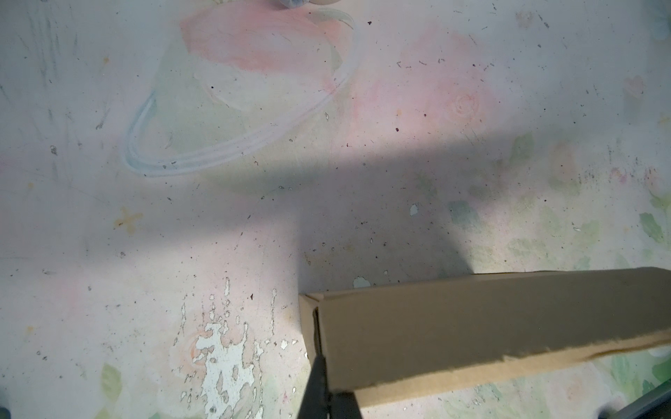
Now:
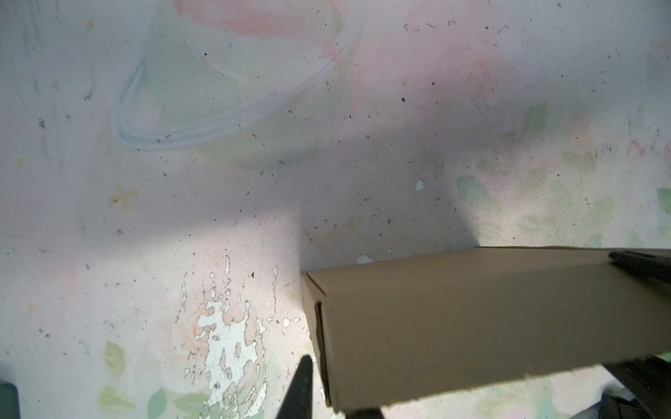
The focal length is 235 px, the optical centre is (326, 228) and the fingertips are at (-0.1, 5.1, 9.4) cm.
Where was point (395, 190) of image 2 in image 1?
[390, 214]
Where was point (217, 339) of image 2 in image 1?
[214, 361]
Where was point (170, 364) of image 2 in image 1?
[166, 387]
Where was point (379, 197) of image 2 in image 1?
[374, 221]
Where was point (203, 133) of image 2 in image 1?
[208, 160]
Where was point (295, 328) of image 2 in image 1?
[292, 350]
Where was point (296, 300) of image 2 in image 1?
[294, 321]
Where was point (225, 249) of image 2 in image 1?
[225, 271]
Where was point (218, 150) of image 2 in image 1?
[222, 176]
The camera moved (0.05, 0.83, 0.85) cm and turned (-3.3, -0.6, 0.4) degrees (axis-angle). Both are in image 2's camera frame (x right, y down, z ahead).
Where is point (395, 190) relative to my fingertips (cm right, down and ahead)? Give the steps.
Same point in image 1: (390, 214)
Lens distortion: small, but non-square pixels can throw off triangulation
Estimated depth ≈ 25.4 cm
Right of the camera ≈ 7.4 cm
Down from the camera ≈ -3.8 cm
Offset = (right, down, depth) - fingertips = (7.4, -3.8, 25.4) - (-0.1, 5.1, 9.4) = (7.5, -8.9, 16.0) cm
Between the fingers? no
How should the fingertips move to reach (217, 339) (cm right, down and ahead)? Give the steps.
Same point in image 1: (214, 361)
Lens distortion: small
Corrected for the turn = (214, 361) rotated by (3.3, 0.6, -0.4) degrees = (221, 344)
Parallax in y = 344 - 339 = 5 px, too small to triangulate
Estimated depth ≈ 22.5 cm
Right of the camera ≈ -10.4 cm
Down from the camera ≈ 9.8 cm
Offset = (right, down, depth) - fingertips = (-10.4, 9.8, 22.5) - (-0.1, 5.1, 9.4) = (-10.3, 4.7, 13.1) cm
Between the fingers? no
